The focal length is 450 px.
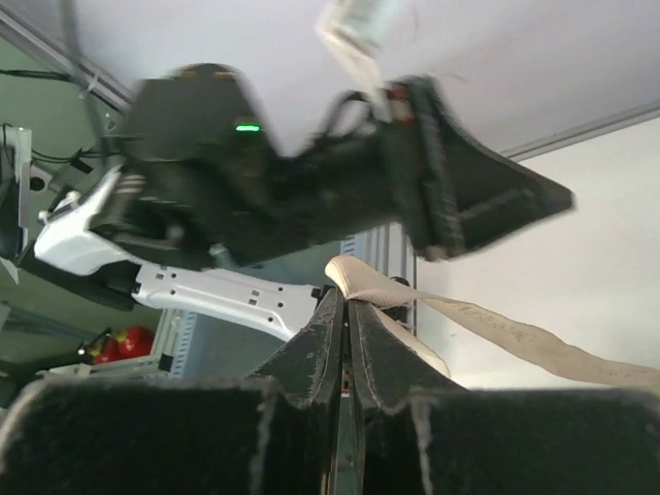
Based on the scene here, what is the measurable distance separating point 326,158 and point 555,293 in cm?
35.8

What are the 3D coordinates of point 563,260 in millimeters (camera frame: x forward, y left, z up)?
(492, -266, -15)

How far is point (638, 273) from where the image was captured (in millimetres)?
437

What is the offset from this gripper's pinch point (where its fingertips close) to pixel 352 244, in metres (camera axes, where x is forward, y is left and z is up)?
(0.551, -0.030, 0.021)

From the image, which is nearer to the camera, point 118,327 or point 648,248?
point 648,248

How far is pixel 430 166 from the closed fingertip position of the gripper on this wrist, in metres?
0.11

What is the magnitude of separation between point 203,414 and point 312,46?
1.897ft

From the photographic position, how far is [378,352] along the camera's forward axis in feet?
0.30

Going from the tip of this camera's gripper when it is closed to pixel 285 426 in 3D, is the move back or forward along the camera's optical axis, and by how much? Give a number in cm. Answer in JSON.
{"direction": "back", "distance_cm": 11.1}

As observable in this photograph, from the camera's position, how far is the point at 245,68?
1.933 feet

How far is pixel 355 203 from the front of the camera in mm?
246

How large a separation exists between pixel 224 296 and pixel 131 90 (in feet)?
1.22

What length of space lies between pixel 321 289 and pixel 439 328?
168 mm

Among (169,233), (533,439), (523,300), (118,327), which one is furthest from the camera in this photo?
(118,327)

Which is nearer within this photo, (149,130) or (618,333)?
(149,130)

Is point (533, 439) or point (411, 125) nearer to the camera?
point (533, 439)

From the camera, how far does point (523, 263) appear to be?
519mm

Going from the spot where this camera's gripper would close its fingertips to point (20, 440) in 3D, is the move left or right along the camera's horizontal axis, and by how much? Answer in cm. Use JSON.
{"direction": "left", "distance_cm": 2.7}

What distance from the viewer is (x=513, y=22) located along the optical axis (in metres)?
0.49

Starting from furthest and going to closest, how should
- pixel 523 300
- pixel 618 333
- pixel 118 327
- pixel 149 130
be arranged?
pixel 118 327 → pixel 523 300 → pixel 618 333 → pixel 149 130

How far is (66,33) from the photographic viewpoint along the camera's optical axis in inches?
23.07

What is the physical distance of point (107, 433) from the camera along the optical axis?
0.103 feet

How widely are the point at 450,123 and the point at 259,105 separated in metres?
0.47

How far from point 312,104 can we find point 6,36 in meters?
0.40

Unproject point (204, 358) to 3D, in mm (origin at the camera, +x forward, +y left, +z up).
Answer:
(735, 204, -181)

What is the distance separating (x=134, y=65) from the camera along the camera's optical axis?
0.61m

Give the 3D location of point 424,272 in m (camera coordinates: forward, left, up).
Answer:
(0.602, -0.129, -0.034)
